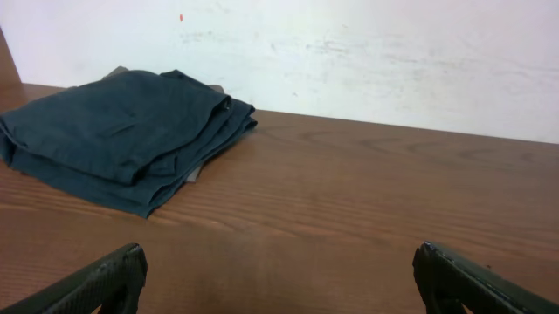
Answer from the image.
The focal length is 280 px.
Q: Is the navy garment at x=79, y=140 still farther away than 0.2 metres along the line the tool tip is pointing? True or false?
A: True
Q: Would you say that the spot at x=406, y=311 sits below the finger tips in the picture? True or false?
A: True
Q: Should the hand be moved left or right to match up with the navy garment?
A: left
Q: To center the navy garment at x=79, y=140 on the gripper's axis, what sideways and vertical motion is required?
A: Left: 0.255 metres and down: 0.064 metres
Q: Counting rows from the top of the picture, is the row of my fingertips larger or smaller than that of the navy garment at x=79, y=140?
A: Larger
